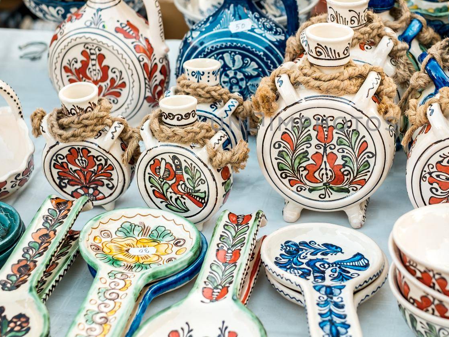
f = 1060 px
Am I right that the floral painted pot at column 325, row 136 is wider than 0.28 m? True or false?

False

